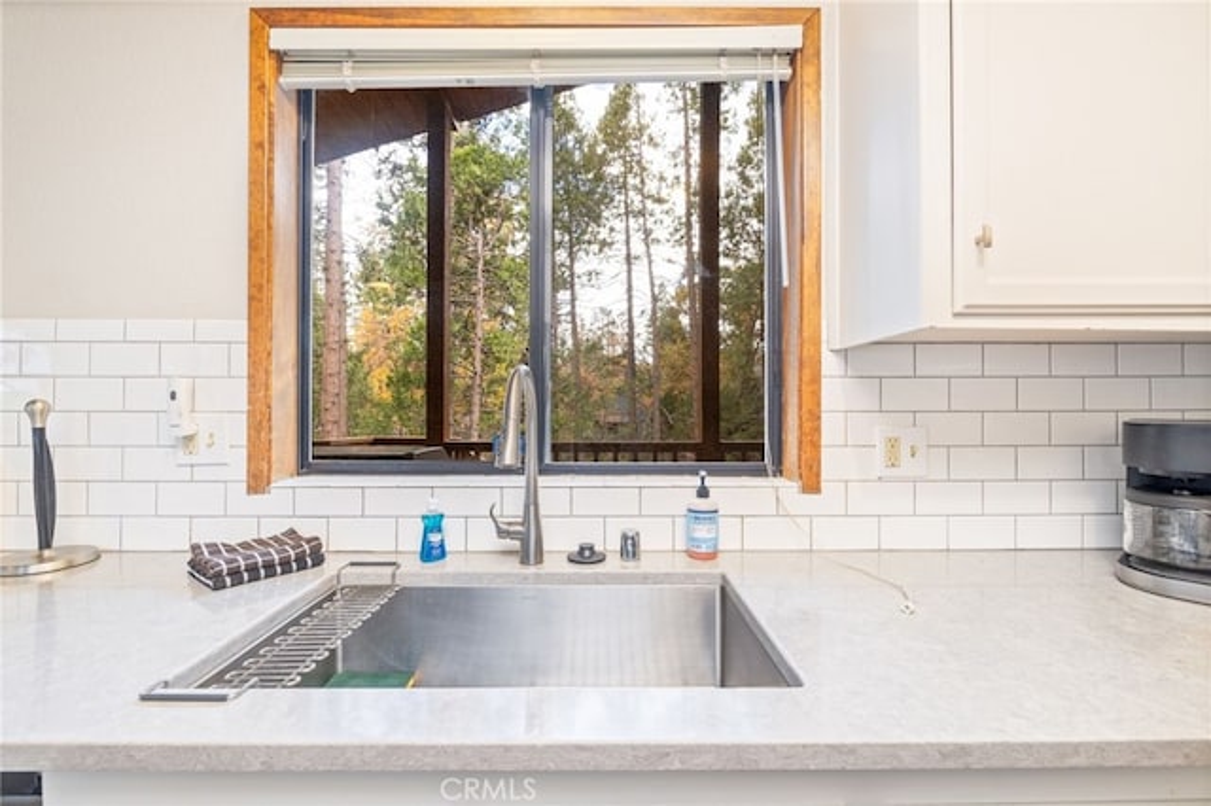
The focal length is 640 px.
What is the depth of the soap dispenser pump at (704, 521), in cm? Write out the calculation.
Edges: (702, 470), (702, 560)
Actual span ≈ 19.3 cm
Span in the image = 560 - 470 = 90 px
Depth = focal length · actual span / span in the image = 640 · 19.3 / 90 = 137.2 cm
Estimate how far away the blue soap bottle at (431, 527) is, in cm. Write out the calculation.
Edges: (433, 497), (433, 563)
Actual span ≈ 14.0 cm
Span in the image = 563 - 497 = 66 px
Depth = focal length · actual span / span in the image = 640 · 14.0 / 66 = 135.8 cm
